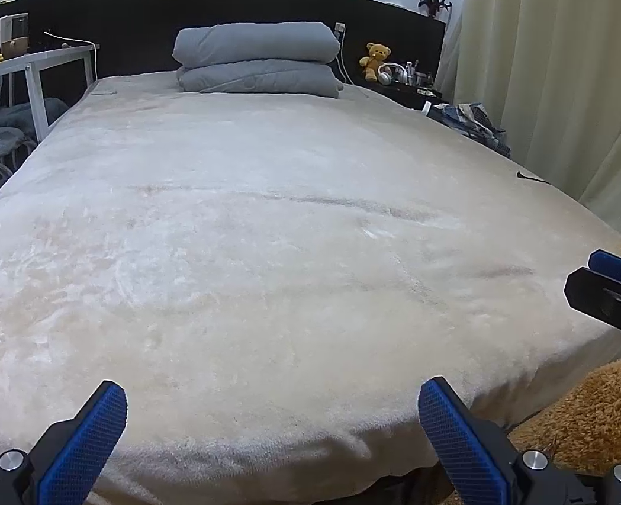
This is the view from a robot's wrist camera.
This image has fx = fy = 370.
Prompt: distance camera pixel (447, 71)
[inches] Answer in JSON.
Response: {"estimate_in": 81.1}

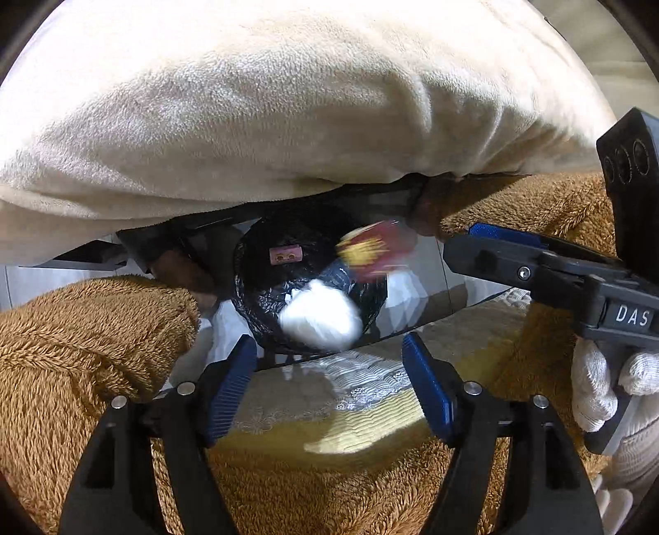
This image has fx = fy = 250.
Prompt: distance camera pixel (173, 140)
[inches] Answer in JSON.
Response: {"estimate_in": 3.6}

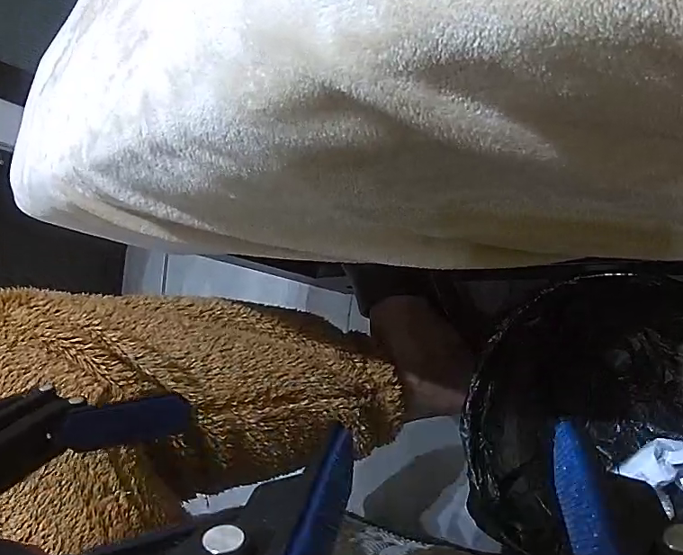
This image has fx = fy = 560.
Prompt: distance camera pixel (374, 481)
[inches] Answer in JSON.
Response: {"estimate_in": 27.3}

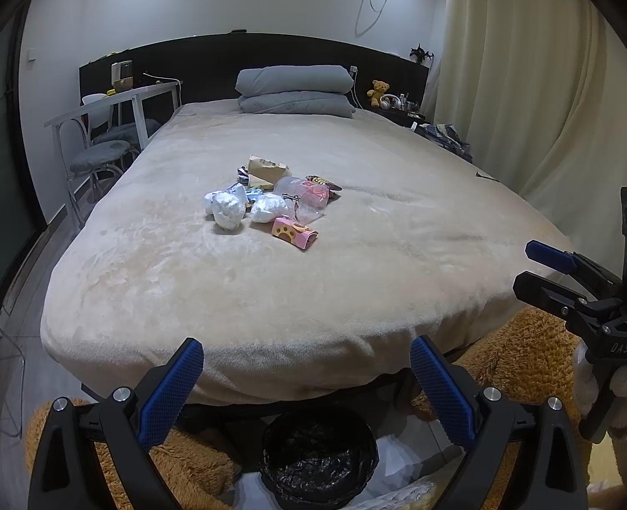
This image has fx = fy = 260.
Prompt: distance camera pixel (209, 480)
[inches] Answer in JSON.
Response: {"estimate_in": 9.0}

